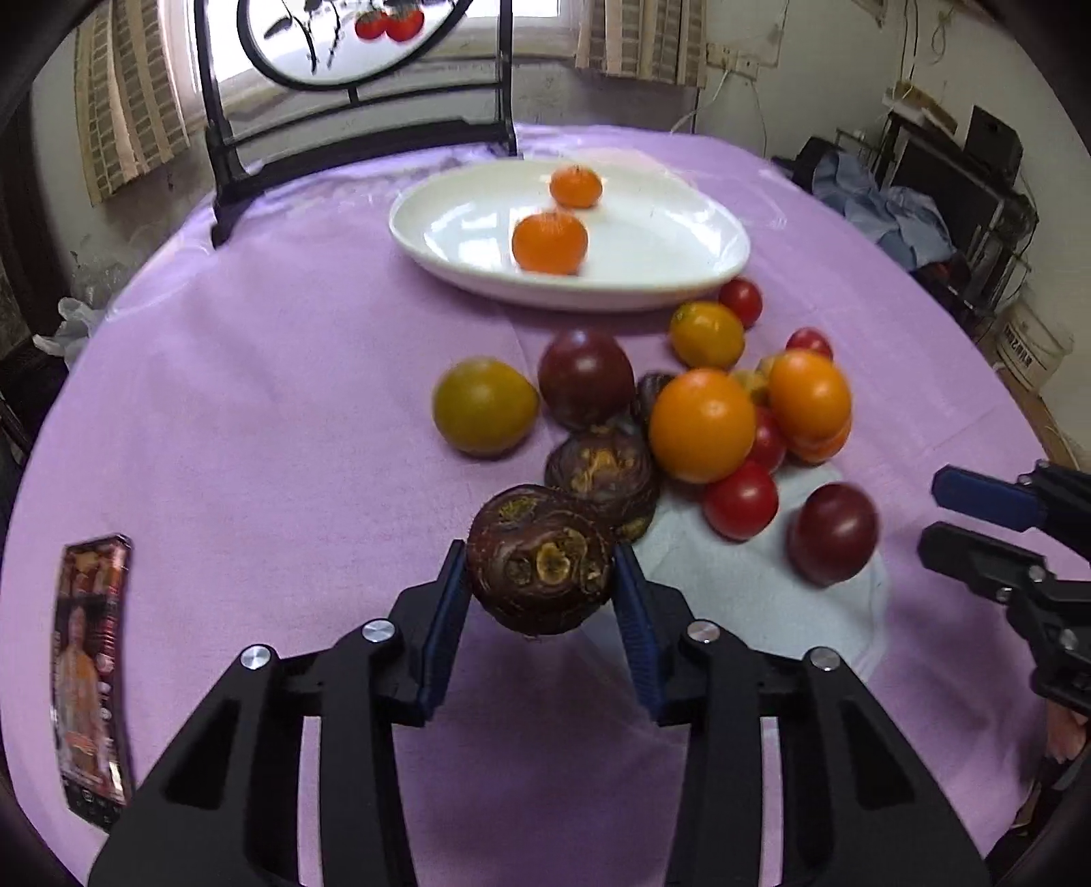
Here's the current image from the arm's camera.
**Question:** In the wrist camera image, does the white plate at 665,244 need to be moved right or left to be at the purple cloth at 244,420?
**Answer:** Left

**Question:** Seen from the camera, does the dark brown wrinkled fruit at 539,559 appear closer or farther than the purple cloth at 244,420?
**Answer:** Closer

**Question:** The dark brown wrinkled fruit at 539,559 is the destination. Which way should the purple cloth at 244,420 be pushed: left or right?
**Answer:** Right

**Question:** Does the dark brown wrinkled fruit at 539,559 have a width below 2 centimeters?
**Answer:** No

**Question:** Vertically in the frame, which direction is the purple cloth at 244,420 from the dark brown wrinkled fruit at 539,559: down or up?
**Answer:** Up

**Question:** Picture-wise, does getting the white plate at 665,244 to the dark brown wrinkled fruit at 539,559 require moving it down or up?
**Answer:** Down

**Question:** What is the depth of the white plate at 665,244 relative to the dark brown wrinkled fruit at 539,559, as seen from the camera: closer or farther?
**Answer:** Farther

